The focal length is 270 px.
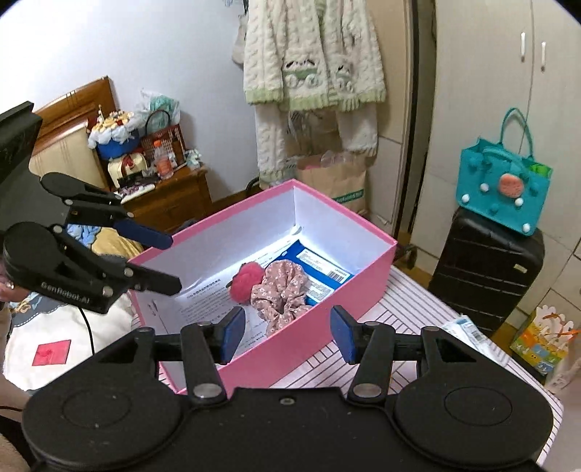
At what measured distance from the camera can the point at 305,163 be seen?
4.133ft

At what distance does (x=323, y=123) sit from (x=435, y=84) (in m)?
0.714

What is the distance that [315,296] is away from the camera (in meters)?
0.377

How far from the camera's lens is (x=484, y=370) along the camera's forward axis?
54mm

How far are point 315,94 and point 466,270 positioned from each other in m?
0.822

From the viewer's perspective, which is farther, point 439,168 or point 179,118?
point 179,118

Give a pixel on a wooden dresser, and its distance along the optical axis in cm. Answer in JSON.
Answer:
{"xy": [171, 196], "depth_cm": 110.7}

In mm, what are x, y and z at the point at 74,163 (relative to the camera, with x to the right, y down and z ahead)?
(-1001, -421, 929)

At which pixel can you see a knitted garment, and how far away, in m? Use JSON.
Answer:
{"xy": [312, 55], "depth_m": 0.770}

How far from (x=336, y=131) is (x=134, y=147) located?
3.400ft

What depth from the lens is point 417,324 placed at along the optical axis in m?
0.343

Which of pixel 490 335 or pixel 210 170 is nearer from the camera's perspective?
pixel 490 335

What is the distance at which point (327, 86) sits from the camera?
86.2 cm

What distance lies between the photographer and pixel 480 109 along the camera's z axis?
64.4 centimetres

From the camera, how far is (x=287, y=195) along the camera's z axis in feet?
1.447

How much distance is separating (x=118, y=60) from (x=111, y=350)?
4.842ft

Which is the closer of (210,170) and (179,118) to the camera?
(179,118)

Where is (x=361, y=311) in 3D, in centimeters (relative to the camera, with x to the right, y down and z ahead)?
(10.2, 8.0, 35.1)

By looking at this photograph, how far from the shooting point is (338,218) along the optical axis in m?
0.379
